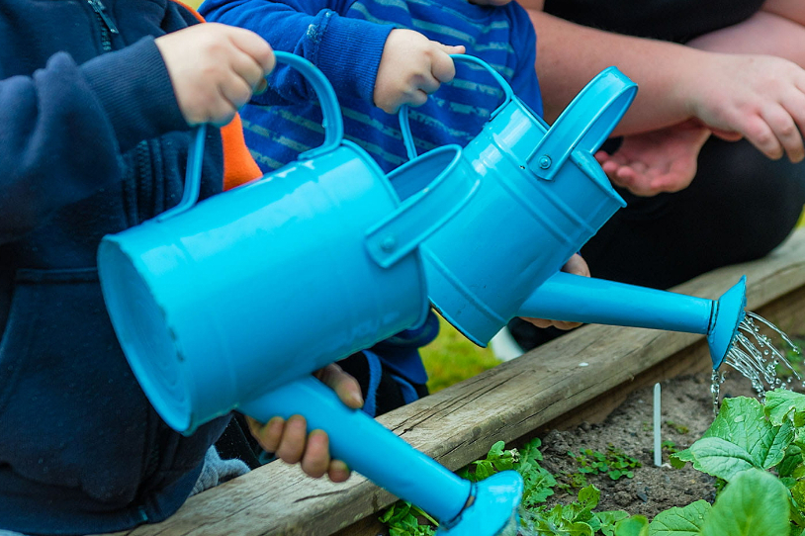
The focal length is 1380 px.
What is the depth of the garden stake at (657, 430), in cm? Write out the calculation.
Edge pixels: (656, 382), (658, 466)
Real size ≈ 12.5 cm
Size in pixels = √((658 − 656)² + (466 − 382)²) = 84 px
Distance = focal length × real size ÷ size in pixels = 1380 × 12.5 ÷ 84 = 205.4 cm
